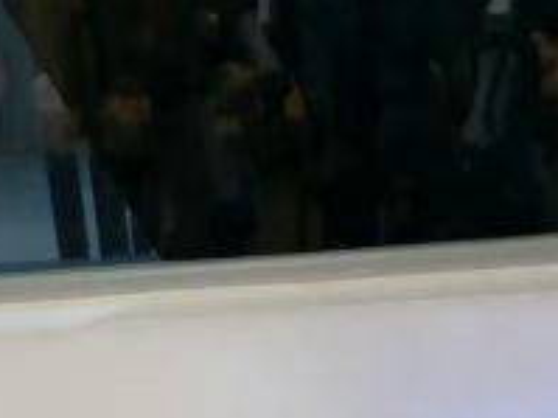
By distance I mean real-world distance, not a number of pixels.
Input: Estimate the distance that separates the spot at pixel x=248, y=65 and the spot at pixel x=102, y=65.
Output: 11 cm
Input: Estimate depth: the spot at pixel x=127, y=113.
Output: 69 cm
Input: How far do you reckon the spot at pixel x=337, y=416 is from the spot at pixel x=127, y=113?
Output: 29 cm
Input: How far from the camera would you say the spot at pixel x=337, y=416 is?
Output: 73 cm
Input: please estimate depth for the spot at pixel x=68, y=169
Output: 70 cm
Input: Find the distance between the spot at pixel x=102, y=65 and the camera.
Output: 68 cm
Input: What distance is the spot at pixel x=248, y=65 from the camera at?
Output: 69 cm
